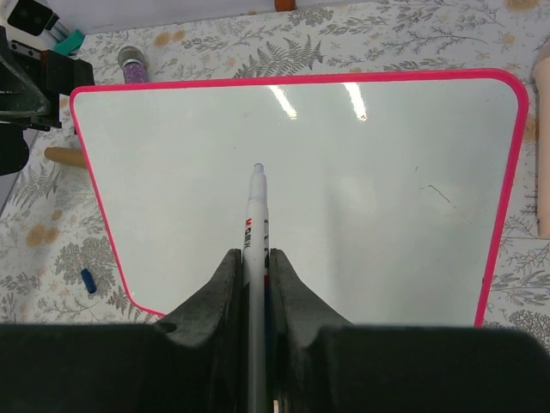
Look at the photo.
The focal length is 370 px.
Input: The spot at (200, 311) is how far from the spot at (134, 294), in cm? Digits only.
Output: 47
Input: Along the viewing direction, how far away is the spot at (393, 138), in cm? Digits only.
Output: 28
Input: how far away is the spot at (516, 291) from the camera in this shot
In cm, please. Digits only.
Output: 40
